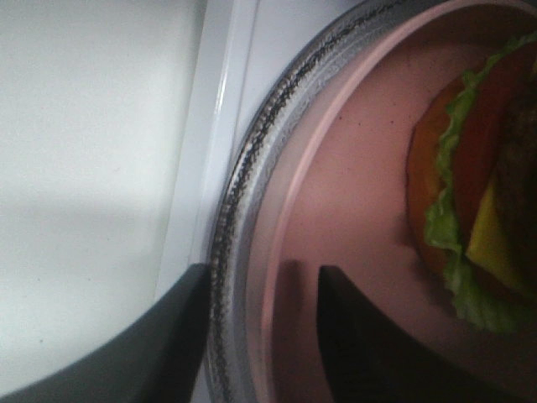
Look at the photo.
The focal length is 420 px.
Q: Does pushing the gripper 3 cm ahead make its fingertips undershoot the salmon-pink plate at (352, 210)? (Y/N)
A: Y
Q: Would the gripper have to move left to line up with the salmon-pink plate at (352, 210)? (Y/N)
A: N
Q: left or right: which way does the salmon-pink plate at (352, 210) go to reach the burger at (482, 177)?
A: right
